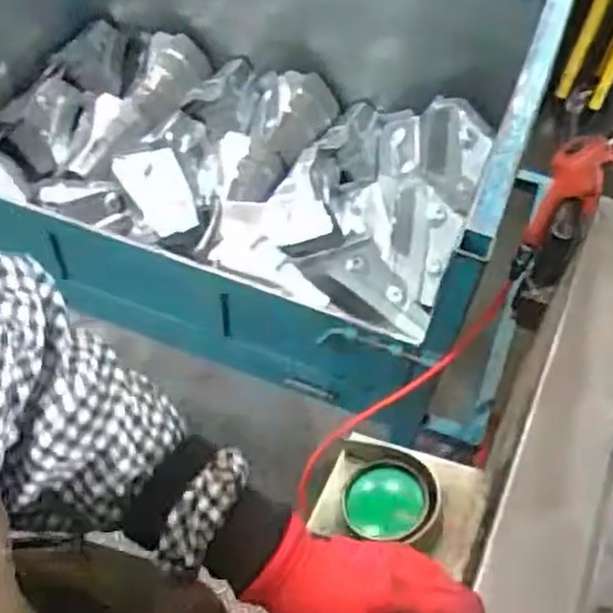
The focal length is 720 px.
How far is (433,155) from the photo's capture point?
137.6cm

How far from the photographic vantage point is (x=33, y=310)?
35.4 centimetres

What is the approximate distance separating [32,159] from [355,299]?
2.145 ft

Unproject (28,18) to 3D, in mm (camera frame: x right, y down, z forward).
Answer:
(-596, -612, 1594)

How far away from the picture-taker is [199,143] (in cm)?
133.3

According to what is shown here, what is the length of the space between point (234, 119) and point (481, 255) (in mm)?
731

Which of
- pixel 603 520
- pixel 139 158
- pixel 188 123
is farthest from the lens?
pixel 188 123

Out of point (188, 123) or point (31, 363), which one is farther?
point (188, 123)

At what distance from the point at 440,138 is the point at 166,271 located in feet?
1.978

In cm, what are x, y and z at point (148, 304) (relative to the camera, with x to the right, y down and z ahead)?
(-24.9, -0.1, 113.7)

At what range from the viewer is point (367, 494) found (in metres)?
0.625

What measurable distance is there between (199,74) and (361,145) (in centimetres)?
34.8

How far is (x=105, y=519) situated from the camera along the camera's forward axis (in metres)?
0.388

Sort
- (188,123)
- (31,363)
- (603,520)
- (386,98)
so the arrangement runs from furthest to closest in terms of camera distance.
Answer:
(386,98)
(188,123)
(603,520)
(31,363)

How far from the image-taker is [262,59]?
5.021 feet

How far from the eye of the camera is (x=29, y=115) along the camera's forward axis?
1.311 metres

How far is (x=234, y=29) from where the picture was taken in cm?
148.2

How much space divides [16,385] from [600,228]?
0.629 m

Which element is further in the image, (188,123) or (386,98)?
(386,98)

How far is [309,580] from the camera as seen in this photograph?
39.5 centimetres

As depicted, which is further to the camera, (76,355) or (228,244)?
(228,244)

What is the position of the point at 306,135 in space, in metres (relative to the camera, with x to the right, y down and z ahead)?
(-0.001, -0.327, 1.419)

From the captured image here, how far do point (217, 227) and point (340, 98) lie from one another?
1.635 ft
